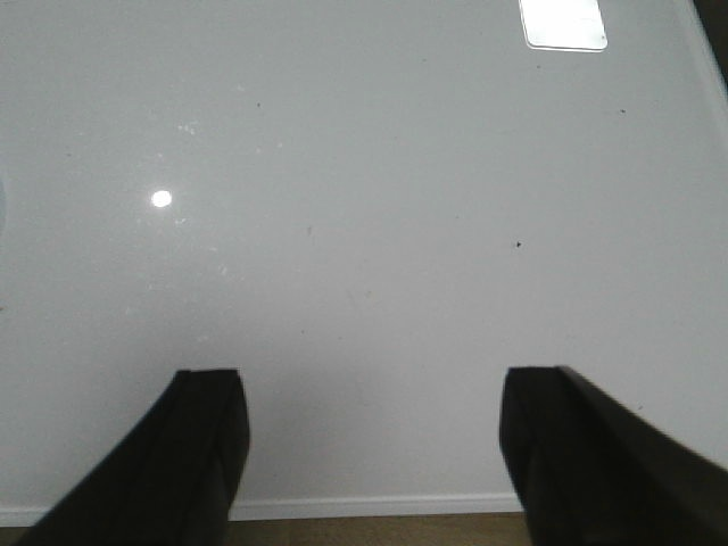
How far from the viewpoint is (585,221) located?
42.0cm

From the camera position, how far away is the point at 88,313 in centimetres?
35.7

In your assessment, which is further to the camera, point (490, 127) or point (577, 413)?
point (490, 127)

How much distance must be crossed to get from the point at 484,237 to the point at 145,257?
9.29 inches

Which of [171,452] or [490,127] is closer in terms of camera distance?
[171,452]

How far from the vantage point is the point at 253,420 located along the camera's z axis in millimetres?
339

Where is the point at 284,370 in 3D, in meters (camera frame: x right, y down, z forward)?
(-0.048, 0.070, 0.354)

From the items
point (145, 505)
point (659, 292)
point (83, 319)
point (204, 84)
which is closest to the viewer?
point (145, 505)

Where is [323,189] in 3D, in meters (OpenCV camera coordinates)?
(-0.027, -0.052, 0.410)

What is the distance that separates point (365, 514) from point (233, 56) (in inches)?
13.89

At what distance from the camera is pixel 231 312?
36.5cm

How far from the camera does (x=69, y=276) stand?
36.6 centimetres

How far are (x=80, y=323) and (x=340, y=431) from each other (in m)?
0.176

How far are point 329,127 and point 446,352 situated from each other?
0.632ft

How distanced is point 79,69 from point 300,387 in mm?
300

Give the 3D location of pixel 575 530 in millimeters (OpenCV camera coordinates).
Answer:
(29, 37, 77)

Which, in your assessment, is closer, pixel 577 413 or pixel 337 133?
pixel 577 413

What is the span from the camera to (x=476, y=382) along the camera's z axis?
1.186ft

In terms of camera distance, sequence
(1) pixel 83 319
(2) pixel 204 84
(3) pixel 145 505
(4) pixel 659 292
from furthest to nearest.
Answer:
1. (2) pixel 204 84
2. (4) pixel 659 292
3. (1) pixel 83 319
4. (3) pixel 145 505

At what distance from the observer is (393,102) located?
1.475 ft

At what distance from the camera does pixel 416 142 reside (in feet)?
1.430

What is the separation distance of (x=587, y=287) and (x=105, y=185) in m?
0.346

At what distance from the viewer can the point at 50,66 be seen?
434mm
